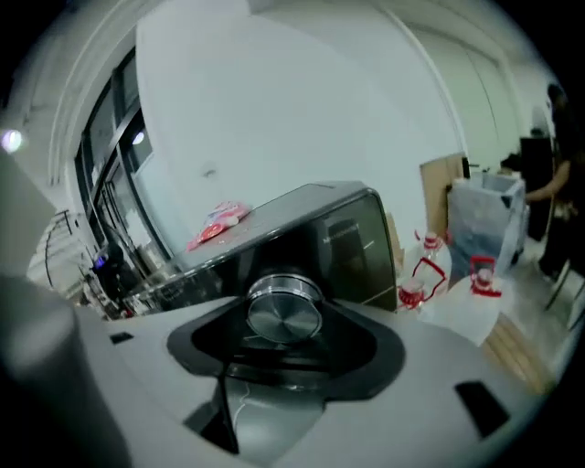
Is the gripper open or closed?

I can't tell from this view.

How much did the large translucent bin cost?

The photo can't tell me what the bin cost.

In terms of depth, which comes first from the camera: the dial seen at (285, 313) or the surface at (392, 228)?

dial seen at (285, 313)

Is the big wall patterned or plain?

The big wall is plain white, with no pattern.

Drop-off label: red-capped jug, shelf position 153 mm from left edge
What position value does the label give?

153 mm

